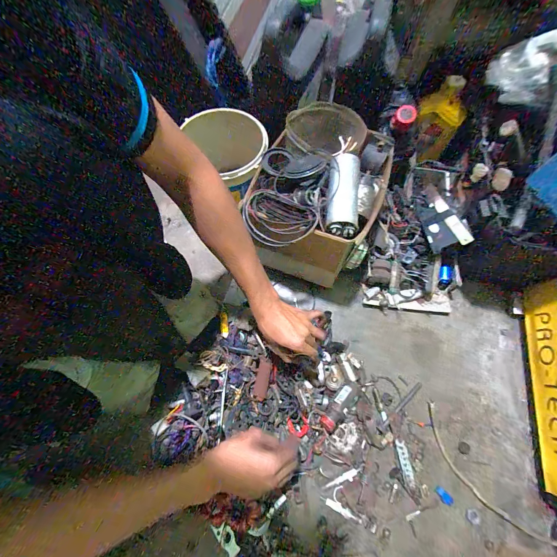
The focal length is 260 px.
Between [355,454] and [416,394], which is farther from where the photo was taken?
[416,394]

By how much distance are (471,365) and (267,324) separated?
461mm

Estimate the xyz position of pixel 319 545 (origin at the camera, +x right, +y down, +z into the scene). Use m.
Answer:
(0.070, 0.451, 0.440)

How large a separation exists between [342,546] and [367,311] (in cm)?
41.5

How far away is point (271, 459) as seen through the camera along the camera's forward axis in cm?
35.2

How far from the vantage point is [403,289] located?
571 millimetres

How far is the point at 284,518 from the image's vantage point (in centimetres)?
44.6

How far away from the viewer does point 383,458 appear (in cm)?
48.2

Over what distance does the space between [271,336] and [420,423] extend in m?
0.355

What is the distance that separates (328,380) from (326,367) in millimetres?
24

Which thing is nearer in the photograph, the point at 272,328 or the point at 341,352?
the point at 272,328

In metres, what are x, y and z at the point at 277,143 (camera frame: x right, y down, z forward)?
(-0.003, -0.263, 0.505)

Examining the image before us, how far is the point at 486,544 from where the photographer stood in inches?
17.53

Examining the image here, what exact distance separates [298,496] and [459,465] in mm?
307

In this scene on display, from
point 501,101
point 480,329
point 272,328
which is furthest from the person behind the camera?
point 480,329

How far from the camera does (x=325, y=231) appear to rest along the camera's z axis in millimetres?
421

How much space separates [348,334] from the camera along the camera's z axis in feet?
1.866

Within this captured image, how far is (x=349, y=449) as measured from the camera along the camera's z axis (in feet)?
1.584

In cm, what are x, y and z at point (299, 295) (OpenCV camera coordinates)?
(4.9, 3.8, 59.7)

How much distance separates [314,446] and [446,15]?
2.218ft

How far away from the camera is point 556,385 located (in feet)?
1.574

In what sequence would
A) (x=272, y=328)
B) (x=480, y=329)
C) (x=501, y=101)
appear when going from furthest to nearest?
(x=480, y=329), (x=501, y=101), (x=272, y=328)
